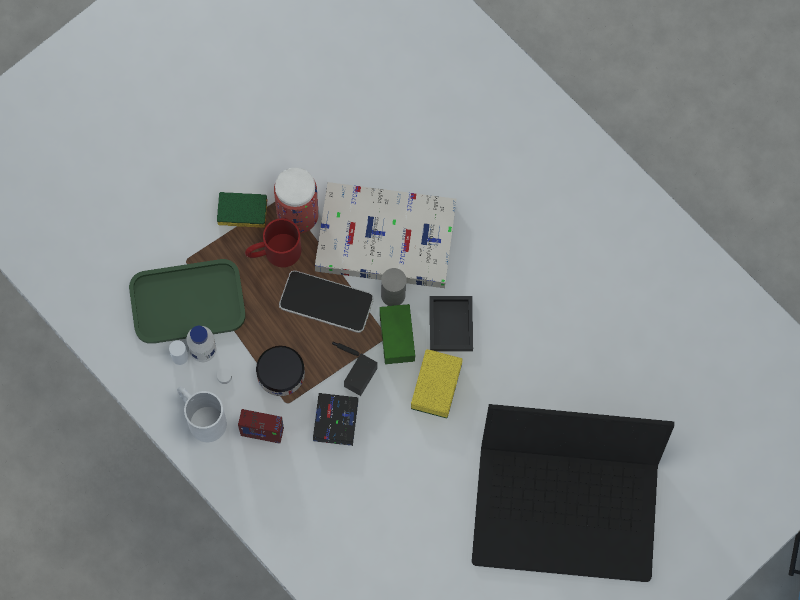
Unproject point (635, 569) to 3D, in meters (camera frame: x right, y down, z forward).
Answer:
(0.405, 0.463, 3.434)

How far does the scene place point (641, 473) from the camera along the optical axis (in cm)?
348.4

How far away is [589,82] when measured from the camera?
4569 mm

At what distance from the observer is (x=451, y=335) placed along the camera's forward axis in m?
3.565

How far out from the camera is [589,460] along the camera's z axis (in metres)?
3.491

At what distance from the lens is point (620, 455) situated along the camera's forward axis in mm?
3461

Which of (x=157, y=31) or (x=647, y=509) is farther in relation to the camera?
(x=157, y=31)

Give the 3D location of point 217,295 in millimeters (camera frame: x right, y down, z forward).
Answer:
(-327, -8, 3578)

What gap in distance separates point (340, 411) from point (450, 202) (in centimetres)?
43.4

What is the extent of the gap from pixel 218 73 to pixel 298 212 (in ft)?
1.225

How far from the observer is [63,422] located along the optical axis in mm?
4310

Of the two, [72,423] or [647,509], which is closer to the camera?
[647,509]

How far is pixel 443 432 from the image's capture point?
351.4cm

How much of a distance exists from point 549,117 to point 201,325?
750 mm

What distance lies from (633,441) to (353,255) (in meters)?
0.603

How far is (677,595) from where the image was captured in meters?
3.434

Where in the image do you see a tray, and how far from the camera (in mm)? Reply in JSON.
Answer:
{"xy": [451, 323], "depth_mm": 3572}

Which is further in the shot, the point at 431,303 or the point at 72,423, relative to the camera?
the point at 72,423
